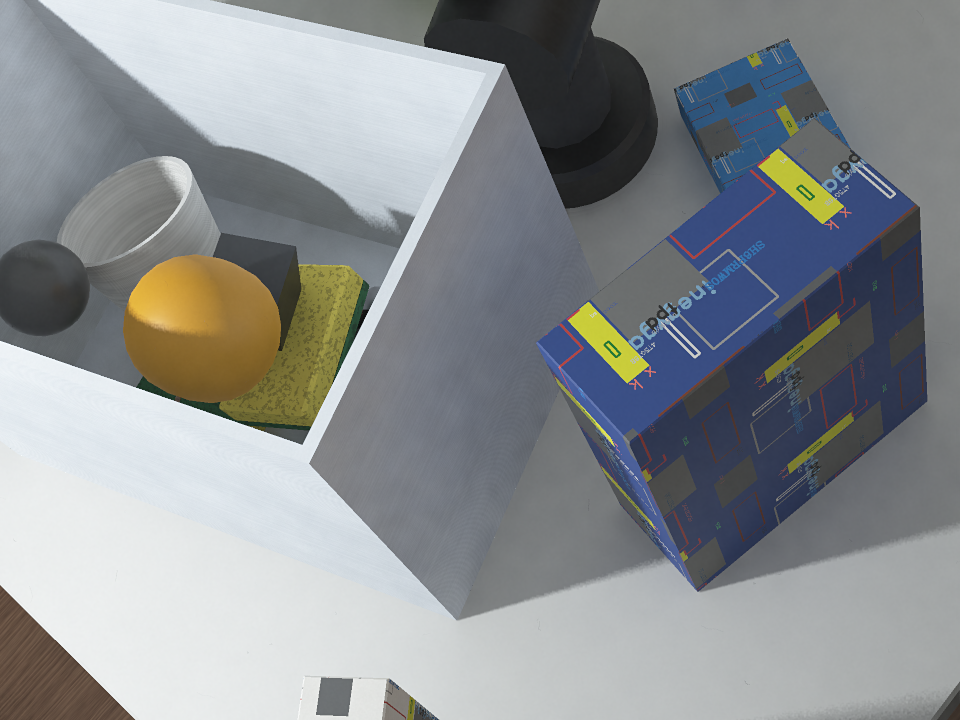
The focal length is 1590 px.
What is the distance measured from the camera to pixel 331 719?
0.630 meters

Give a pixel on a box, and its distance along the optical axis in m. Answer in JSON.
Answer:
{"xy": [750, 110], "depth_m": 0.886}

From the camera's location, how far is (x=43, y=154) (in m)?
0.889

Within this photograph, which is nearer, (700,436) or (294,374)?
(700,436)

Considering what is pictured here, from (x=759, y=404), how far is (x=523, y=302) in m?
0.154

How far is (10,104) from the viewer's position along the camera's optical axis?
2.806 feet

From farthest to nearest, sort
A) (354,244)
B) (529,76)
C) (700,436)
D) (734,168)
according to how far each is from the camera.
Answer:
(354,244)
(734,168)
(529,76)
(700,436)

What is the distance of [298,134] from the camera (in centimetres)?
85.1

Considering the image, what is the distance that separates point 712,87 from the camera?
900 mm

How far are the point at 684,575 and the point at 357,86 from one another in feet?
0.960

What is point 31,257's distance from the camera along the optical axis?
2.662 ft

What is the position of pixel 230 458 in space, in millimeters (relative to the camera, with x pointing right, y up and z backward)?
(-109, -43, -698)

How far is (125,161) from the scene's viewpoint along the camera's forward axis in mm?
955

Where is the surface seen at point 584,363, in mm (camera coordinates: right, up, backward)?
(43, -1, -656)

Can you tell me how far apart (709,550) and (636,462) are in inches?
5.37

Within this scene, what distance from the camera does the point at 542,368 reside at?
2.767 ft

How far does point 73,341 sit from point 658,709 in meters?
0.418

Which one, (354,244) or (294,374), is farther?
(354,244)
